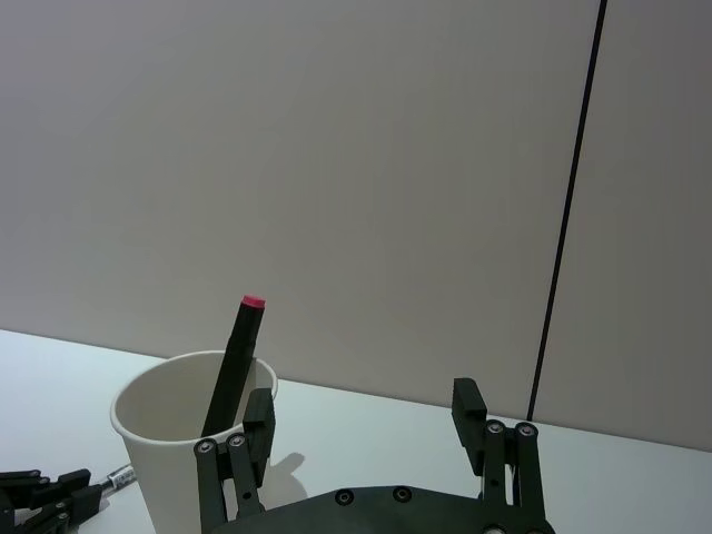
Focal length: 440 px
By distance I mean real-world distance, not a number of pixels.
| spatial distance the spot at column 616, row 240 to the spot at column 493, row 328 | 12 cm |
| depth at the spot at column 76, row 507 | 29 cm |
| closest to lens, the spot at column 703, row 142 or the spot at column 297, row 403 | the spot at column 703, row 142 |
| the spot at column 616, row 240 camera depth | 34 cm |
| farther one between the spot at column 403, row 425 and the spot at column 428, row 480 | the spot at column 403, row 425 |
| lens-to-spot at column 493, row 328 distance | 39 cm |
